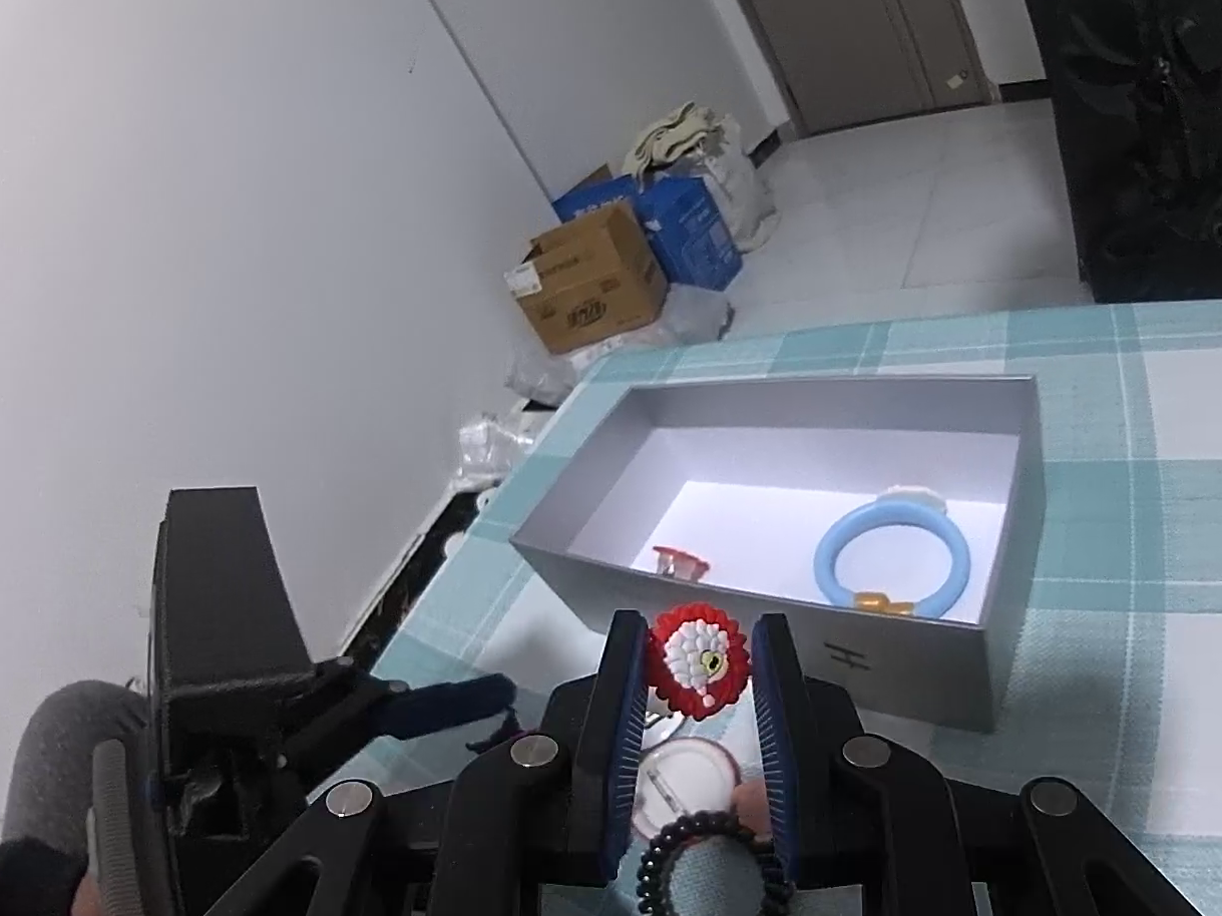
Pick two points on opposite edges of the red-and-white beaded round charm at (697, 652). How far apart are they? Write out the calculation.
True size ~ 2.2 cm
Endpoints: (694, 601), (701, 719)
Apparent size = sqrt((701 - 694)**2 + (719 - 601)**2) = 118 px
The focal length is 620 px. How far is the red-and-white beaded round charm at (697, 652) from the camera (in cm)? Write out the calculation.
Distance from the camera = focal length * true size / apparent size = 620 * 2.2 / 118 = 11.6 cm
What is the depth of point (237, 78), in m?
0.697
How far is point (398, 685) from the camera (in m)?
0.205
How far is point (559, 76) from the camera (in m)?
1.360
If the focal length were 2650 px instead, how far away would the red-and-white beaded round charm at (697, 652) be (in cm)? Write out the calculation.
Distance from the camera = focal length * true size / apparent size = 2650 * 2.2 / 118 = 49.4 cm
